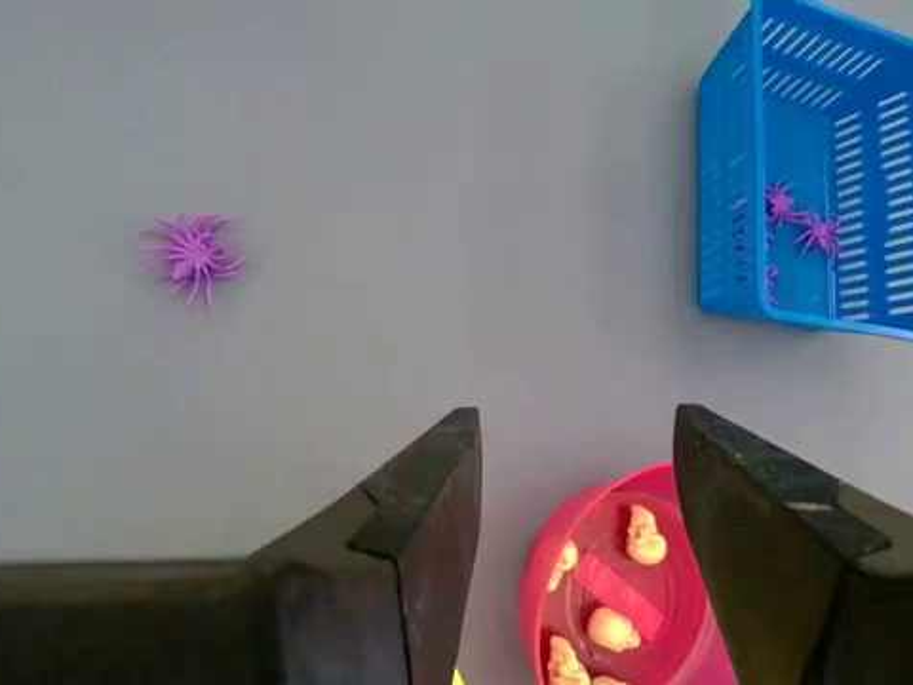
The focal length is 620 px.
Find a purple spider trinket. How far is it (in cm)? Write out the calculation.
Location: (191, 259)
Endpoints: (192, 217), (192, 301)
Size in the image = 301 − 217 = 84 px
Actual size ≈ 3.1 cm
Depth = focal length × actual size / size in the image = 620 × 3.1 / 84 = 22.9 cm
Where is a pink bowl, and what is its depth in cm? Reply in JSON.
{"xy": [657, 592], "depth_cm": 27.0}
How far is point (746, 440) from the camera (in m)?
0.090
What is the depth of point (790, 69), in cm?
31.5
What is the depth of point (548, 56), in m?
0.295
